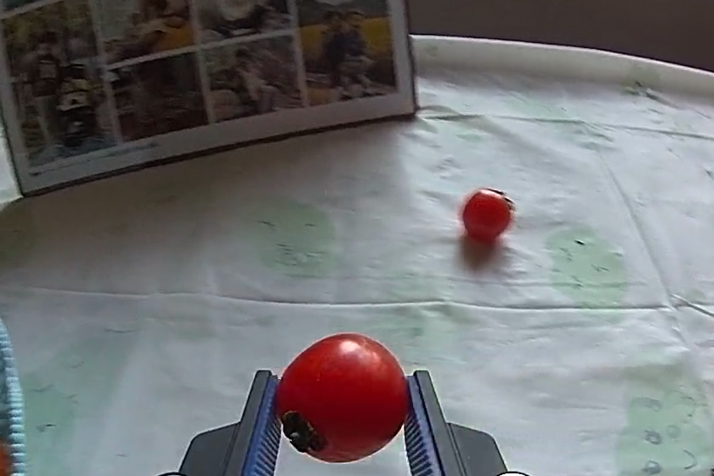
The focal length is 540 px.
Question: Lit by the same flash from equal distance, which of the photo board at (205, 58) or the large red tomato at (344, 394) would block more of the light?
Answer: The photo board.

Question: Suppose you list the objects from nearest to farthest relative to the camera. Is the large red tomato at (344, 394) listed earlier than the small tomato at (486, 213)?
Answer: Yes.

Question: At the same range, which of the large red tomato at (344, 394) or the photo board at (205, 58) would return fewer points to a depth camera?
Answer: The large red tomato.

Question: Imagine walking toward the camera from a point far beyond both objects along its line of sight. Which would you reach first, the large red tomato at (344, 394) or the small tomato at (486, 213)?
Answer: The small tomato.

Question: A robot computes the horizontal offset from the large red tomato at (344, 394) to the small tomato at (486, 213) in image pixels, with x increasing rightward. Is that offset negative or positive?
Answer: Positive.

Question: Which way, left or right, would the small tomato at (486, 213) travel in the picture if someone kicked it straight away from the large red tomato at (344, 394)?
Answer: Right.

